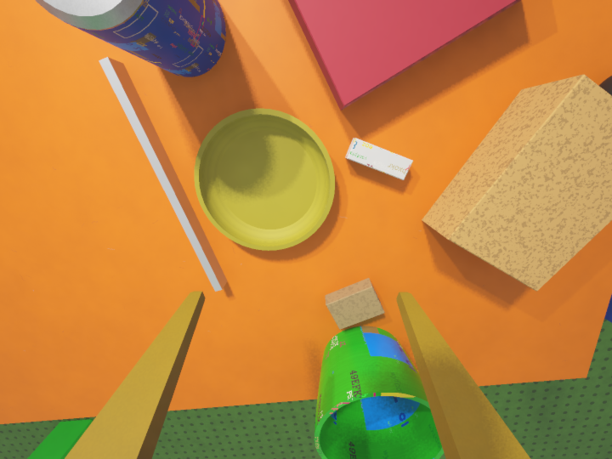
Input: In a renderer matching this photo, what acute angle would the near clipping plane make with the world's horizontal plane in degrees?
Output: 20
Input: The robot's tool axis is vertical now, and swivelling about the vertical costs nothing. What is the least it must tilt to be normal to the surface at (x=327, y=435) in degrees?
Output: 84
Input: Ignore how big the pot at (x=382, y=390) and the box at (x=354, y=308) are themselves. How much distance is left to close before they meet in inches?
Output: 0.6
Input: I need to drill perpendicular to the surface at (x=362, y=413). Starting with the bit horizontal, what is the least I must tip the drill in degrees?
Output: 8
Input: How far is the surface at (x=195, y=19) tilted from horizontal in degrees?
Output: 90
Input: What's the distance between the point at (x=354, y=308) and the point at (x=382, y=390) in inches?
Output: 3.3
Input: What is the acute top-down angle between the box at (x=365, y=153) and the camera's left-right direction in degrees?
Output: 20
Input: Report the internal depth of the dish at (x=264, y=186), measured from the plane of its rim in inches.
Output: 0.7
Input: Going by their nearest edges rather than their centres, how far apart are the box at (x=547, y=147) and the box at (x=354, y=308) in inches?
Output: 3.4
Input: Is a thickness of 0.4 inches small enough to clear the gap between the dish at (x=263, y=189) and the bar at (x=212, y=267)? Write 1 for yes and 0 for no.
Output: 1
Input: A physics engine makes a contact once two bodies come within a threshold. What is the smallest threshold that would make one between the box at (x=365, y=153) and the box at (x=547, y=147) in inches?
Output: 1.9
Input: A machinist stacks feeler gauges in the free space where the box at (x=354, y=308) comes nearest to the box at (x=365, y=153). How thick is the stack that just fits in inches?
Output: 4.6
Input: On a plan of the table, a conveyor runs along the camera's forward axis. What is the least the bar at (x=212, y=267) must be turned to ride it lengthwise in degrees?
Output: 22
